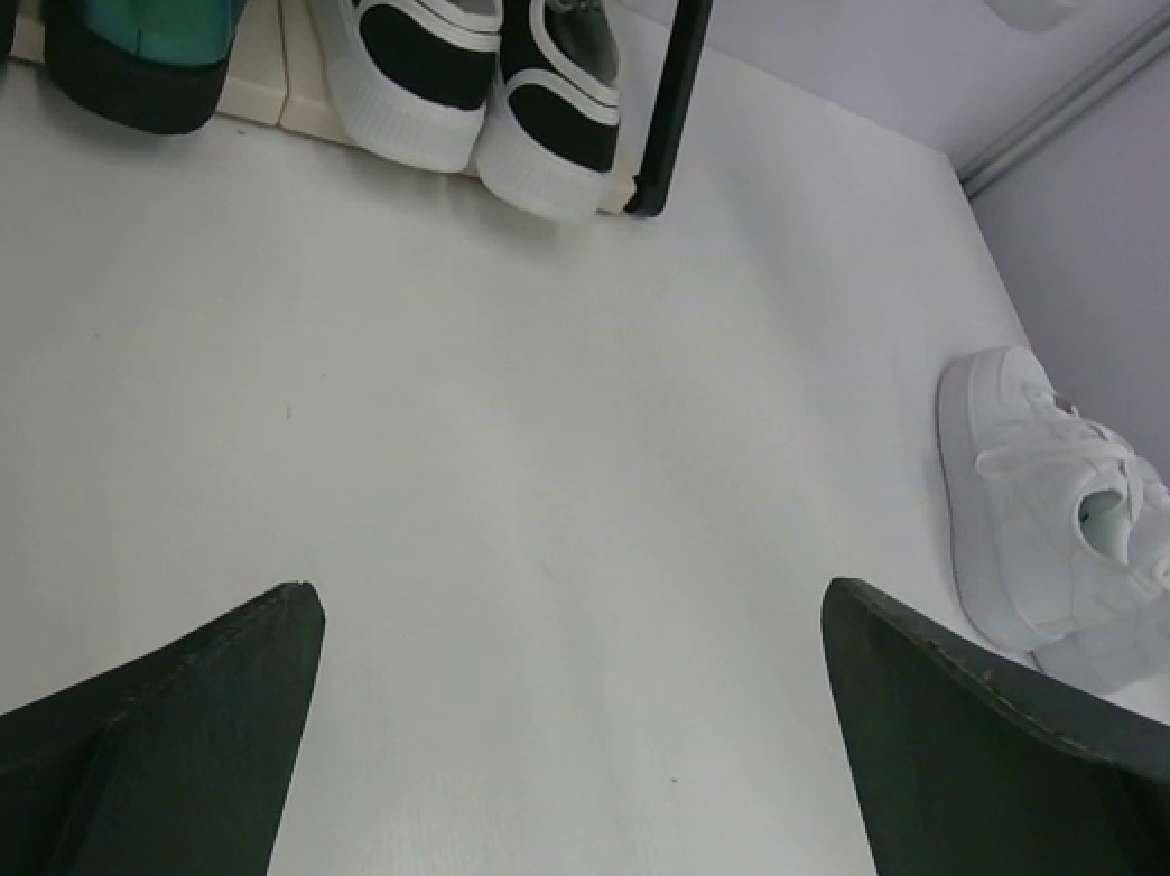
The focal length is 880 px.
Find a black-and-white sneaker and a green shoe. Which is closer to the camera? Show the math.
Black-and-white sneaker: at (409, 19), depth ≈ 41.3 cm
Green shoe: at (140, 23), depth ≈ 35.5 cm
Comparison: 35.5 < 41.3
Closer: green shoe
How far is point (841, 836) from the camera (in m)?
0.476
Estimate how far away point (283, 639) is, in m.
0.131
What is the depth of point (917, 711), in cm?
10.8
